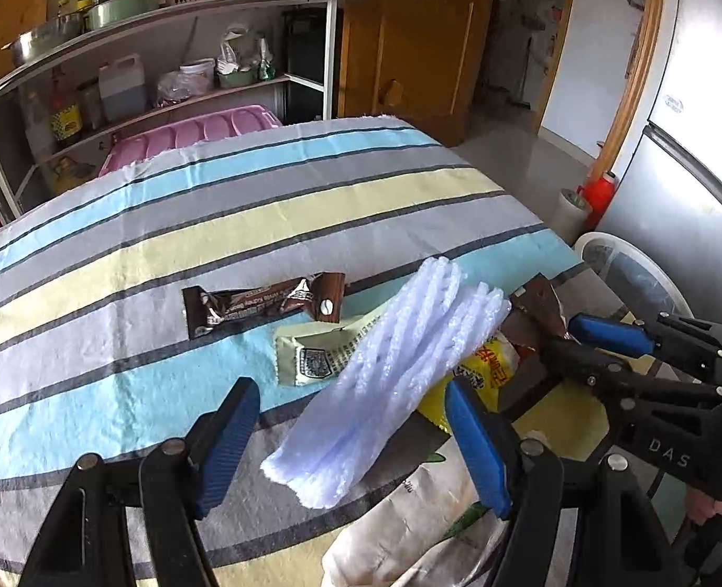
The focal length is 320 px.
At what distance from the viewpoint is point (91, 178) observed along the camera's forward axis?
757mm

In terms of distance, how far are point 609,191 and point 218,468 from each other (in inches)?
50.85

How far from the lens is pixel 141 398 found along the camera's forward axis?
122 millimetres

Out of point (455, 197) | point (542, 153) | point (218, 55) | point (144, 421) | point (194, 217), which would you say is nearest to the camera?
point (144, 421)

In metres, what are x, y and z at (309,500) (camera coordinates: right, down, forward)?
(-0.017, 0.070, 0.092)

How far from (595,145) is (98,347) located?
2717 mm

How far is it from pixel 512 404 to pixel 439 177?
208 millimetres

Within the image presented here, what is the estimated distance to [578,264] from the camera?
0.712 feet

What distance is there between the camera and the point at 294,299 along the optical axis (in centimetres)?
15.6

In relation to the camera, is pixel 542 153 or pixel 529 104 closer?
pixel 542 153

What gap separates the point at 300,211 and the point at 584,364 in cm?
20.1

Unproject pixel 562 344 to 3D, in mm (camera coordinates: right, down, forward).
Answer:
(104, 26, 142)

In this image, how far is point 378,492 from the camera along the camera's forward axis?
0.364 ft

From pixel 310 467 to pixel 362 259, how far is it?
0.13 metres

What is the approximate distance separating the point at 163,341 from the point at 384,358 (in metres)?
0.12

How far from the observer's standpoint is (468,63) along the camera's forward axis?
1.17 m

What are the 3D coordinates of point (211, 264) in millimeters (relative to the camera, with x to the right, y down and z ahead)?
(-90, -18, 181)

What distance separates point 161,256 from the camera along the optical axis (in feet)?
0.60

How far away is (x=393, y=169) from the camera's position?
27.4cm

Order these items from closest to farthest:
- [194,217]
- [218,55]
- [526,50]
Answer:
[194,217]
[218,55]
[526,50]

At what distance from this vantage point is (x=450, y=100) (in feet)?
4.25

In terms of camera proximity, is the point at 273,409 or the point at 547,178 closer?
the point at 273,409

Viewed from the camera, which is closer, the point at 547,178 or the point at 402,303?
the point at 402,303
